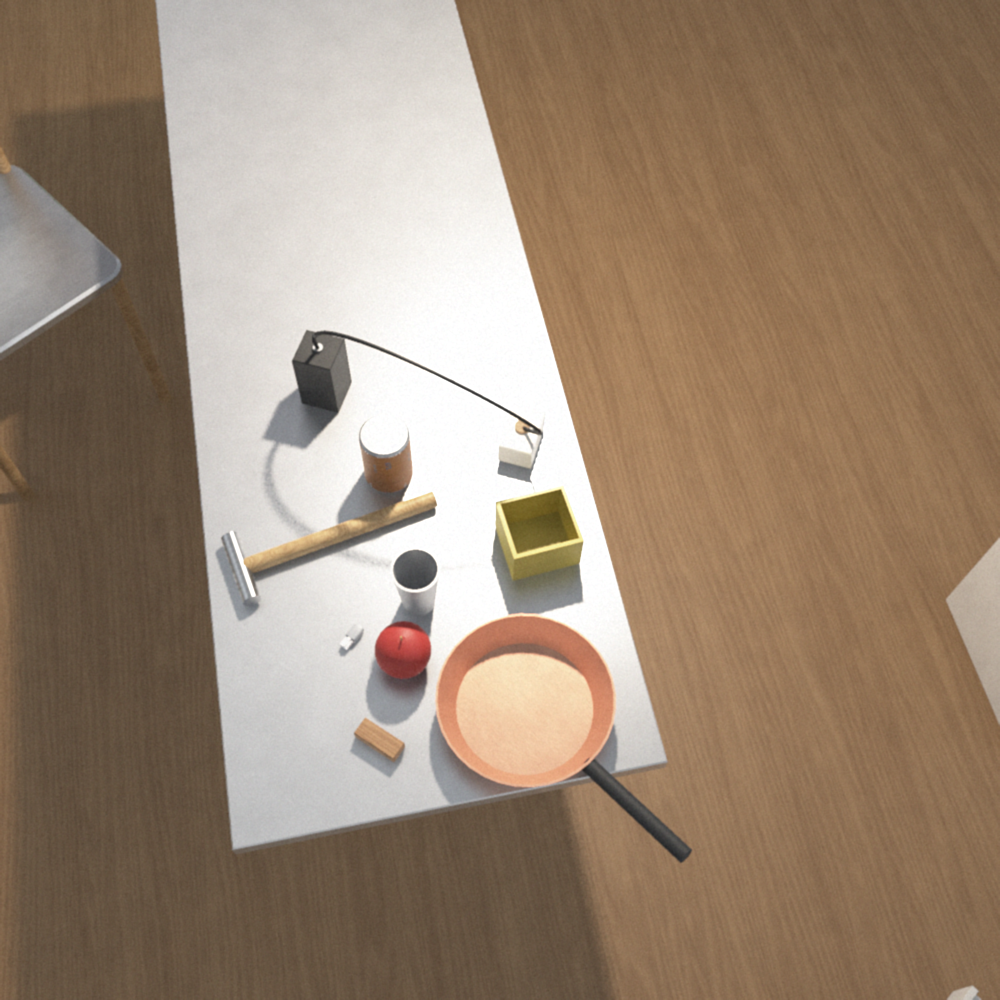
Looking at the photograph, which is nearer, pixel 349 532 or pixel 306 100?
pixel 349 532

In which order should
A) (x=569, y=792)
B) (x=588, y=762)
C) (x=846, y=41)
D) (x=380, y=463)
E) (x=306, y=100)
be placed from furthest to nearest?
(x=846, y=41) > (x=569, y=792) > (x=306, y=100) > (x=380, y=463) > (x=588, y=762)

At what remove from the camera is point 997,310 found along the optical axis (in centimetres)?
287.0

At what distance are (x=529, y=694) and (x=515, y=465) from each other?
366mm

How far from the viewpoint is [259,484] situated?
1717 millimetres

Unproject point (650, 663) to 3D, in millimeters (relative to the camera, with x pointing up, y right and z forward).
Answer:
(-343, 316, 2398)

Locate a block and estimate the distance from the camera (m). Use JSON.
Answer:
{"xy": [379, 739], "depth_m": 1.511}

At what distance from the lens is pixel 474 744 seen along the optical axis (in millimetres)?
1525

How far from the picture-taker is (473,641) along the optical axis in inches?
61.64

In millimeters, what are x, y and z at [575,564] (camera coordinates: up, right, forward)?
(-94, 110, 1660)

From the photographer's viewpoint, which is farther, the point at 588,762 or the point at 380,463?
the point at 380,463

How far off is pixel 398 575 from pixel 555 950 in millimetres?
945

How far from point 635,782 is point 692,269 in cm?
133.8

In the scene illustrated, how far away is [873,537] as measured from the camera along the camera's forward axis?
255.2cm

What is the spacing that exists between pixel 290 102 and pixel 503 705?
4.013 feet

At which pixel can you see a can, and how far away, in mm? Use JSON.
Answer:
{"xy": [386, 453], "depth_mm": 1619}

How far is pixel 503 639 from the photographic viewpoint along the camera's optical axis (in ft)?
5.208

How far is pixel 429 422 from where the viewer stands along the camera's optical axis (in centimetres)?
177.6

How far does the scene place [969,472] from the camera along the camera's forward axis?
2638 mm
